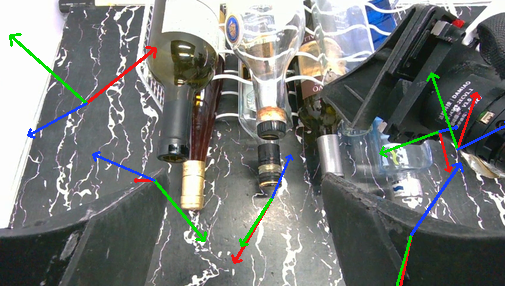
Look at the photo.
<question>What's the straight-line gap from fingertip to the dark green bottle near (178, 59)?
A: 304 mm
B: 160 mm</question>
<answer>B</answer>
